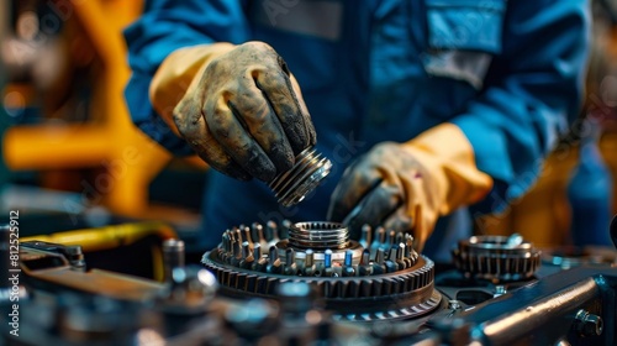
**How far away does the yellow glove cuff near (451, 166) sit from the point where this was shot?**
47.9 in or so.

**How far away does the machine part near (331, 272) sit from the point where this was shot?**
33.8 in or so.

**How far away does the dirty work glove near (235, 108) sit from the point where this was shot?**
37.5 in or so.

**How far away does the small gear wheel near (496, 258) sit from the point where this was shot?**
39.6 in or so.

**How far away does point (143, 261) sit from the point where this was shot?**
46.6 in or so.

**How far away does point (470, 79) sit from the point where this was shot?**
54.4 in or so.

